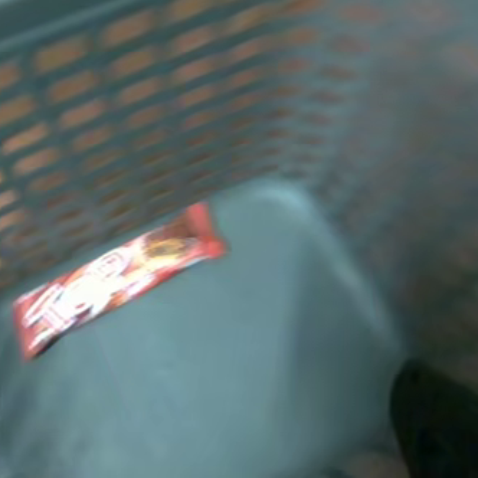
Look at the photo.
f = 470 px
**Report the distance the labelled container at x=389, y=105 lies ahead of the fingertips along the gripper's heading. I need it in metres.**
0.210 metres forward.

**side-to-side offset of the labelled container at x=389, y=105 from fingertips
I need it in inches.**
4.7 inches right, more or less.

